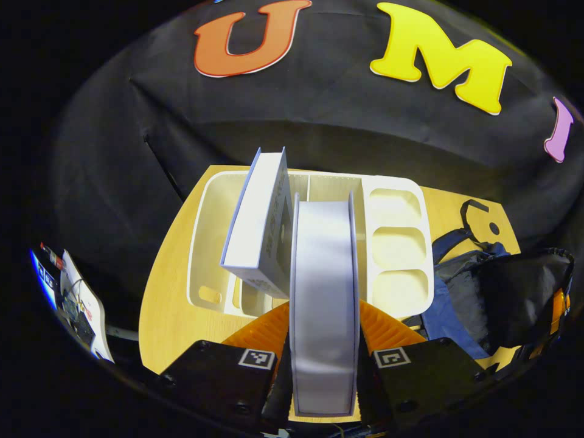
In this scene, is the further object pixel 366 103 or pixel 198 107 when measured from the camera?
pixel 198 107

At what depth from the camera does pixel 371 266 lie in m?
0.223

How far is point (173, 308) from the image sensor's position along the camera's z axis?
12.37 inches

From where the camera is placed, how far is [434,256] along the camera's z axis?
337mm

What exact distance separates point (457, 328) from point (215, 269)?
0.507 metres

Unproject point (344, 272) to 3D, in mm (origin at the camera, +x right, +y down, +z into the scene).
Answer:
(31, 37, 109)

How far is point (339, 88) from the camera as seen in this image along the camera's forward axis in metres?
0.317

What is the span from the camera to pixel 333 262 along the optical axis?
113 millimetres

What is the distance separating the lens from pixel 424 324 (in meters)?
0.253

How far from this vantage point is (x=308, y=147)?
467 mm

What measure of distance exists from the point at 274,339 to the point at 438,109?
528 mm

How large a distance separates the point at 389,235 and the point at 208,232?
0.276 m

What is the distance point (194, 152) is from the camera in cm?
57.3

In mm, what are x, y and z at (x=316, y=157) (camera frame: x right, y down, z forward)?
(62, -188, 490)

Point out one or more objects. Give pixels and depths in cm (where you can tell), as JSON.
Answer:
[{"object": "white plastic slotted bookshelf", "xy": [398, 237], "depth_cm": 25.0}, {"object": "thin white paperback book", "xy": [323, 292], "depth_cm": 10.5}, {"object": "light wood-grain table", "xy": [162, 303]}, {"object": "thicker grey-covered volume", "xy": [260, 231], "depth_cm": 14.7}]

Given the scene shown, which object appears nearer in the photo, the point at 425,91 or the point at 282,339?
the point at 282,339

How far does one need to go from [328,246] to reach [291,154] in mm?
436
